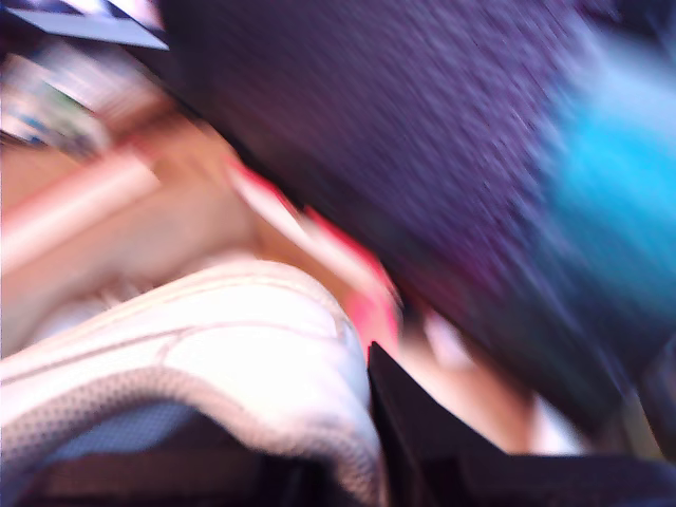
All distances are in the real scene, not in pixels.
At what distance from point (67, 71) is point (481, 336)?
0.663m

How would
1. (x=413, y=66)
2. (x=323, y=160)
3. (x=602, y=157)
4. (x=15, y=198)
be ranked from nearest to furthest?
(x=602, y=157) → (x=413, y=66) → (x=323, y=160) → (x=15, y=198)

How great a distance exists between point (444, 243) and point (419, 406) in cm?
24.4

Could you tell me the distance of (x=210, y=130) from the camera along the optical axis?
1.714 feet

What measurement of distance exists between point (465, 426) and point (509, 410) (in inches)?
15.84

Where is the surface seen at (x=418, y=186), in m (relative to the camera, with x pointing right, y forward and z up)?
(0.050, 0.324, 0.045)

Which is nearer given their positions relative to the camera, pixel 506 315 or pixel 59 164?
pixel 506 315

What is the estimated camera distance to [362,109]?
332mm

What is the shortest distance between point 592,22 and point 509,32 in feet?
0.128

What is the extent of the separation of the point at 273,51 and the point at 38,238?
36.4 centimetres

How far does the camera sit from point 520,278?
0.972ft

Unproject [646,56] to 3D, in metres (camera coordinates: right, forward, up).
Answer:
(0.125, 0.200, 0.082)

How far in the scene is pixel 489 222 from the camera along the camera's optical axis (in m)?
0.295

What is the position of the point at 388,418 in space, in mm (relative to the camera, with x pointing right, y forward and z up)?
(8, 92, -32)

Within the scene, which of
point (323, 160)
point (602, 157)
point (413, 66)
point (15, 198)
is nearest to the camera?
point (602, 157)

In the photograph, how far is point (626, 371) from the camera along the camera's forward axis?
27.0 centimetres

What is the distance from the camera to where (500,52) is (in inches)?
9.59

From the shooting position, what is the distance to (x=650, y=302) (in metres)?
0.245

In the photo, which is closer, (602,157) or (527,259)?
(602,157)

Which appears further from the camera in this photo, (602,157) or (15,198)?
(15,198)

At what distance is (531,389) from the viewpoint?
0.330 metres

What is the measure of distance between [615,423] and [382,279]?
19.0 cm

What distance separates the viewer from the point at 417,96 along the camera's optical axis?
0.293 metres
